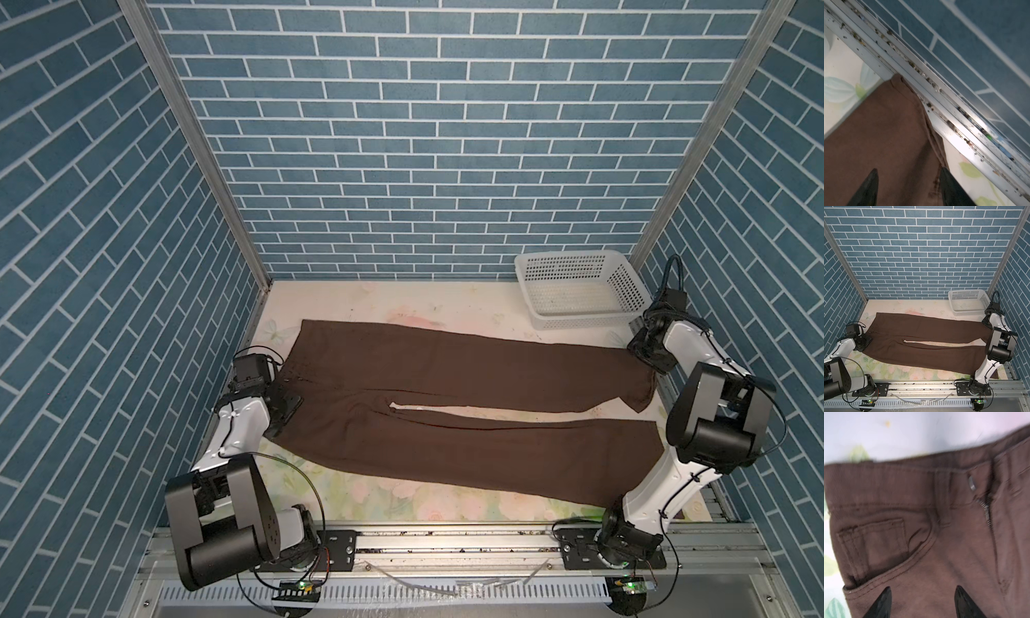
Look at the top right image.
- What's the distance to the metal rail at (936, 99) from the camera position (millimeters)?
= 215
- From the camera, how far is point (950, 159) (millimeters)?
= 188
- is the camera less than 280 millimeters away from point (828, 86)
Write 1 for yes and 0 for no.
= 1
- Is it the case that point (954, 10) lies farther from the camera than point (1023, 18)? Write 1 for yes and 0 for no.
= 1
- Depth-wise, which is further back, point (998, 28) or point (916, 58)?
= point (916, 58)
